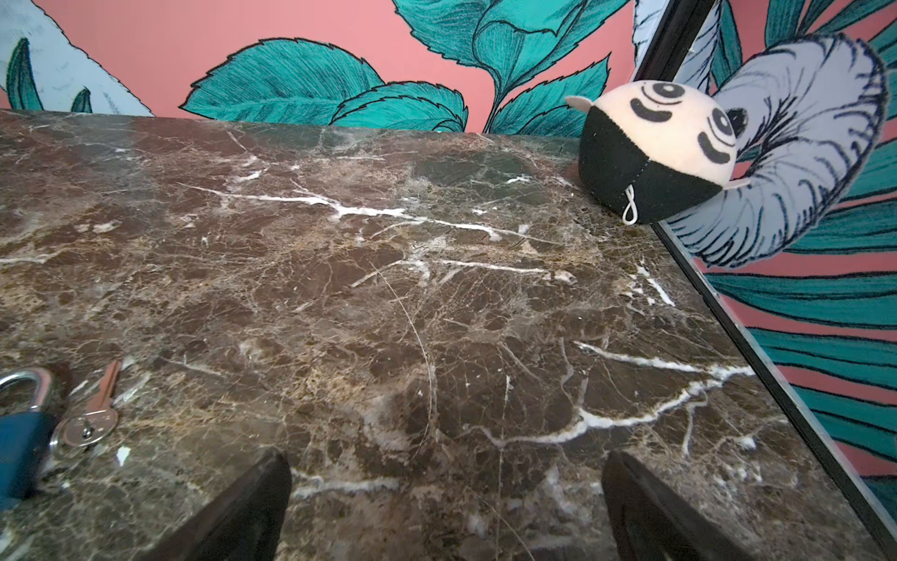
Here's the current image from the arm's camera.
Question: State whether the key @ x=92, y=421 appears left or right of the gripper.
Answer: left

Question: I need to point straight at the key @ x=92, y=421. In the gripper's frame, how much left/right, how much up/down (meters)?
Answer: 0.170 to the left, 0.034 down

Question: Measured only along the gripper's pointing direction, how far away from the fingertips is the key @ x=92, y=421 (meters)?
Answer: 0.050

